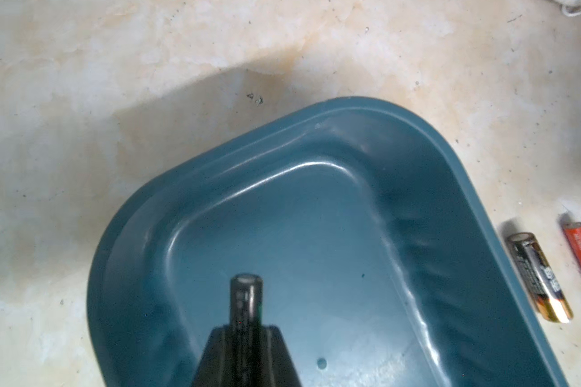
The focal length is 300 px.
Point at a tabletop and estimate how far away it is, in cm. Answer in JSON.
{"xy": [66, 40], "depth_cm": 19.4}
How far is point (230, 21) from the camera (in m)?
0.200
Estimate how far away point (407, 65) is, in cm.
20.2
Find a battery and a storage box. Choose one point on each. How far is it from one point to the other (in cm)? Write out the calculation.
Battery: at (245, 311), depth ≈ 8.7 cm
Storage box: at (439, 235), depth ≈ 15.3 cm
Gap in the image plane ≈ 9.7 cm
Depth gap = 15.3 - 8.7 = 6.6 cm
Total distance = √(gap in the image plane² + depth gap²) = √(9.7² + 6.6²) = 11.7 cm
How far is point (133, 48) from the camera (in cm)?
19.5
